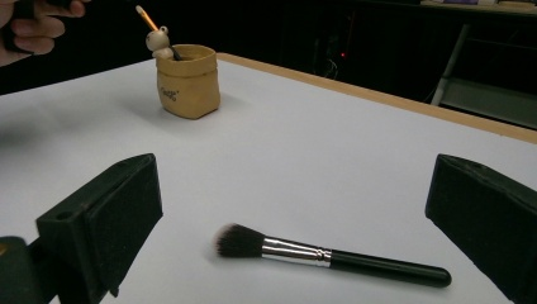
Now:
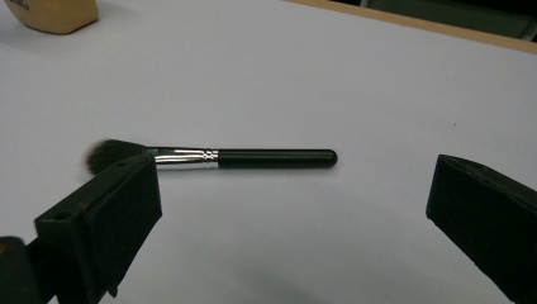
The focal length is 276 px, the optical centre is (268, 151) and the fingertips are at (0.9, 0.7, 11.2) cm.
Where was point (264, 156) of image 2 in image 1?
[375, 264]
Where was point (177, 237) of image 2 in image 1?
out of view
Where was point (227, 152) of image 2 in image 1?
[339, 254]
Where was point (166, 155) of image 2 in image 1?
[283, 248]
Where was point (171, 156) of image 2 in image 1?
[288, 249]
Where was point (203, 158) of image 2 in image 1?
[316, 257]
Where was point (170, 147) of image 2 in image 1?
[286, 240]
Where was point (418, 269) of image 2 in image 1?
out of view
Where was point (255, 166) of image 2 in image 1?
[366, 273]
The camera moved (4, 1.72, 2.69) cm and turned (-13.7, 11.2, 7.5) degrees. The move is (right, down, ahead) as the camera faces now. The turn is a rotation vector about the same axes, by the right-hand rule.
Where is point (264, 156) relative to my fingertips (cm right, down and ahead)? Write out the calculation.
In image 1: (375, 264)
Lens distortion: small
Without the rotation = (375, 264) rotated by (13.7, -11.2, -7.5) degrees = (320, 179)
Disparity in x = 320 − 264 = 56 px
Pixels from centre = 320 − 268 = 52 px
Depth = (focal length × move right − pixels from centre × move ahead) ÷ disparity = (276 × 4 − 52 × 2.69) ÷ 56 = (1104 − 139.88) ÷ 56 = 964.12 ÷ 56 = 17.2 cm
Right of the camera = (x − centre x) × depth ÷ focal length = (264 − 268) × 17.2 ÷ 276 = -0.2 cm
Down from the camera = (y − centre y) × depth ÷ focal length = (156 − 151) × 17.2 ÷ 276 = 0.3 cm
Offset = (right, down, depth) − fingertips = (-0.2, 0.3, 17.2) − (0.9, 0.7, 11.2) = (-1.1, -0.4, 6.0) cm
Between the fingers? no
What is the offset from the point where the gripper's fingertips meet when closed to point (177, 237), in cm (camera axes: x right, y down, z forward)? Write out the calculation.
In image 1: out of view, so can't triangulate
Estimated depth ≈ 14.4 cm
Right of the camera = (x − centre x) × depth ÷ focal length = (177 − 268) × 14.4 ÷ 276 = -4.7 cm
Down from the camera = (y − centre y) × depth ÷ focal length = (237 − 151) × 14.4 ÷ 276 = 4.5 cm
Offset = (right, down, depth) − fingertips = (-4.7, 4.5, 14.4) − (0.9, 0.7, 11.2) = (-5.6, 3.8, 3.2) cm
Between the fingers? no
